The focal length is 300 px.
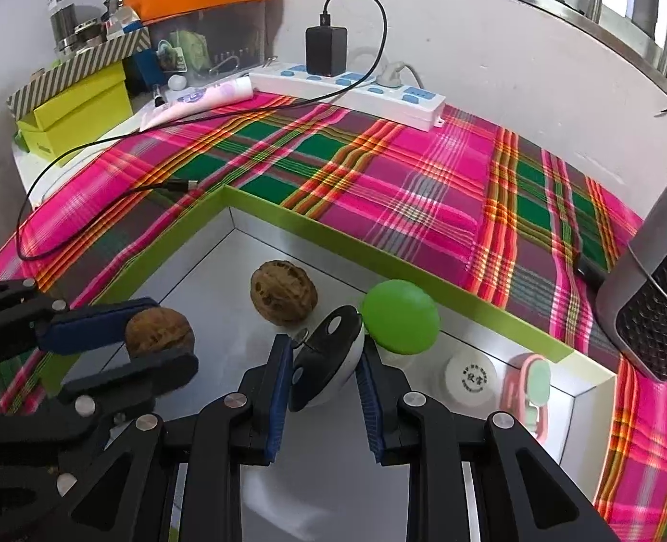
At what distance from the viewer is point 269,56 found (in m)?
0.465

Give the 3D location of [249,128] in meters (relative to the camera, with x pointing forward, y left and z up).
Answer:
(0.267, 0.084, 0.144)

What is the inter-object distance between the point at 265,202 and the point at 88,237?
162 mm

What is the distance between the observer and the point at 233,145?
9.65 inches

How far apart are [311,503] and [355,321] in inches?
3.16

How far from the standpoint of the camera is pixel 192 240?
149 millimetres

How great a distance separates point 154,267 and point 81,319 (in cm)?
5.3

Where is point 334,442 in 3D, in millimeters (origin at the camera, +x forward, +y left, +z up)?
(111, -1, -73)

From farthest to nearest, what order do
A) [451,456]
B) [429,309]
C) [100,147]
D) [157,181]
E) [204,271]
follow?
[100,147] → [157,181] → [204,271] → [429,309] → [451,456]

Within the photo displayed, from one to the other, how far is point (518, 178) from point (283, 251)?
0.791ft

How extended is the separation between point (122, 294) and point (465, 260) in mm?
195

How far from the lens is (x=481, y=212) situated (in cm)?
20.4

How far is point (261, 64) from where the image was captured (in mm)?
444

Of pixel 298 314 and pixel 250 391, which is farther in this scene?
pixel 298 314

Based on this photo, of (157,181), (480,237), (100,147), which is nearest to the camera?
(480,237)

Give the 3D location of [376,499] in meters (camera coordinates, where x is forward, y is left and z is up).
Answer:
(0.095, -0.019, -0.095)

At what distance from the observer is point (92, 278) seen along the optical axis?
0.153 m

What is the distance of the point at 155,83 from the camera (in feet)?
1.256

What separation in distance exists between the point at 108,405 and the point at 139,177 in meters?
0.226

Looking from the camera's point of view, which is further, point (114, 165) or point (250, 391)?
point (114, 165)

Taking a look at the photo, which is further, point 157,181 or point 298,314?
point 157,181

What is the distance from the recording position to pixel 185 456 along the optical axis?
6.3 cm

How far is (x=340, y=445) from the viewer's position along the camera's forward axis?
0.361ft
